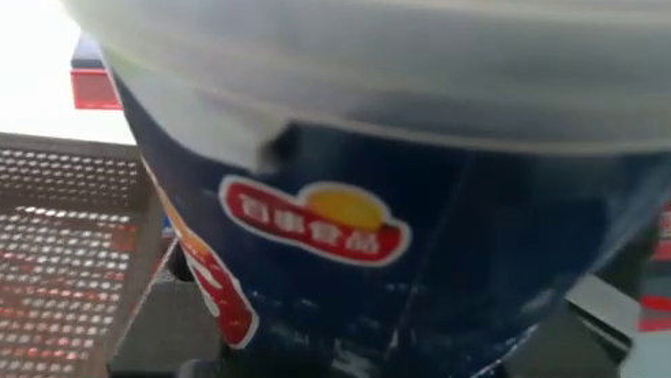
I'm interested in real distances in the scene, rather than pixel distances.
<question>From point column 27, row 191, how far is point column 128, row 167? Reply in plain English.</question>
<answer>Going straight from point column 27, row 191 to point column 128, row 167 covers 4.0 inches.</answer>
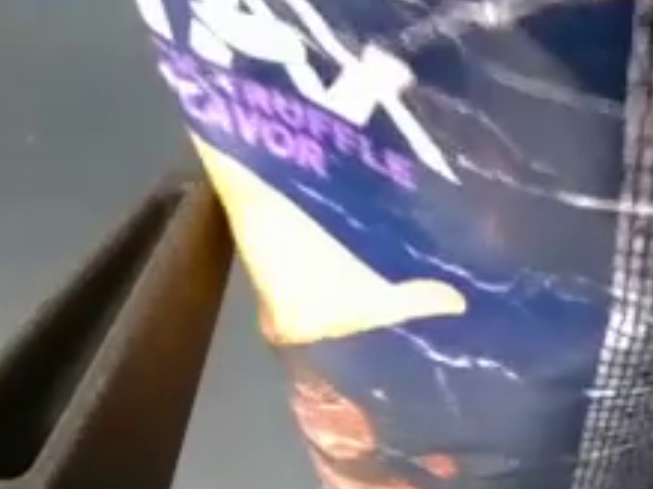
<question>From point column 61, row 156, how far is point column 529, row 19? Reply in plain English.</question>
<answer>Going straight from point column 61, row 156 to point column 529, row 19 covers 9.4 inches.</answer>
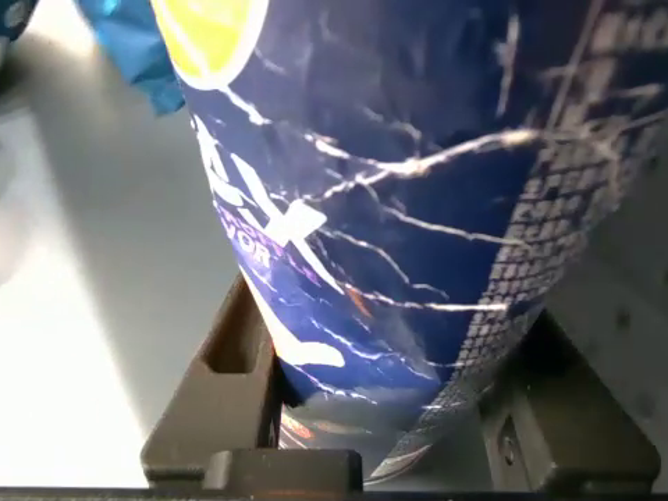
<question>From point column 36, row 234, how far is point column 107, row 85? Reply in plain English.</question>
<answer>Going straight from point column 36, row 234 to point column 107, row 85 covers 5.4 inches.</answer>
